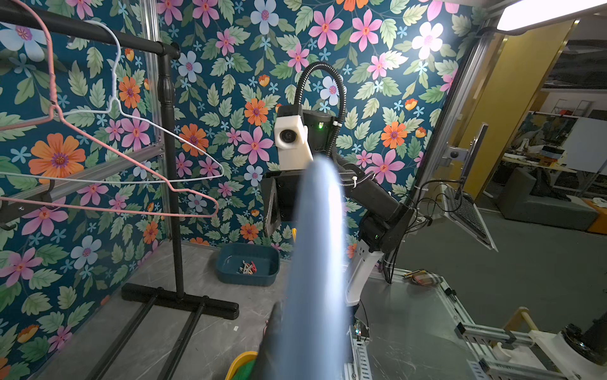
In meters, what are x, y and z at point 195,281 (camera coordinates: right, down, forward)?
(-0.378, 0.325, 0.820)

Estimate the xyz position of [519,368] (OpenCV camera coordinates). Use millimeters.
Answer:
(750, 546, 699)

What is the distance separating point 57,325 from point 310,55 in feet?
3.452

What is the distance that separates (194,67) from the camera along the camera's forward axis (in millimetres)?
770

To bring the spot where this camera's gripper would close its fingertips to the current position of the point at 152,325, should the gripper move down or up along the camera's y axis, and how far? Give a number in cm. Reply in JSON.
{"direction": "down", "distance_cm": 33.4}

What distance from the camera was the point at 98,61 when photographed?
0.581 meters

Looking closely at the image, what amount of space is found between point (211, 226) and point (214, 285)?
1.000 feet

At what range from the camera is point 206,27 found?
717 millimetres

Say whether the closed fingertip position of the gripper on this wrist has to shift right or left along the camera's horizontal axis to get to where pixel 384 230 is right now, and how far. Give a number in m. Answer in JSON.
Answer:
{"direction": "right", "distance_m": 0.235}

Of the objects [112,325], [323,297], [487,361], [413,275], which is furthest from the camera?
[413,275]

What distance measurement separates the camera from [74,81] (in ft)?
1.726

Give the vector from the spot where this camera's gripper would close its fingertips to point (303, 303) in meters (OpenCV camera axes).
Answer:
(0.003, -0.021, -0.036)

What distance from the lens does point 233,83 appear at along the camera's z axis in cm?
77.7

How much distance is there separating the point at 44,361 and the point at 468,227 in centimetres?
133.0

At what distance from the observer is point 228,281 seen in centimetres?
82.9

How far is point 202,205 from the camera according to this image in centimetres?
100.1

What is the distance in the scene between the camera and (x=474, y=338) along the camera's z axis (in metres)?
0.788

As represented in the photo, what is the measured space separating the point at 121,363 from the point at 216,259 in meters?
0.419

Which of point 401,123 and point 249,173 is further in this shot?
point 249,173

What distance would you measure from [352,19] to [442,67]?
330mm

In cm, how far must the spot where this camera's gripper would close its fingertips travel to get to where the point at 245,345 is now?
69.0

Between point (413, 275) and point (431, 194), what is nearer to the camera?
point (431, 194)

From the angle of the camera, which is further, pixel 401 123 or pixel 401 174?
pixel 401 174

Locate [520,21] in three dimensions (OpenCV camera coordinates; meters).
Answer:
(0.533, -0.374, 0.497)

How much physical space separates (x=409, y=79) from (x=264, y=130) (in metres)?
0.540

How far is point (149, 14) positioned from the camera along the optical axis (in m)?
0.687

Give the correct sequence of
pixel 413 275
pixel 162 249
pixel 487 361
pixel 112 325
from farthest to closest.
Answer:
1. pixel 413 275
2. pixel 162 249
3. pixel 487 361
4. pixel 112 325
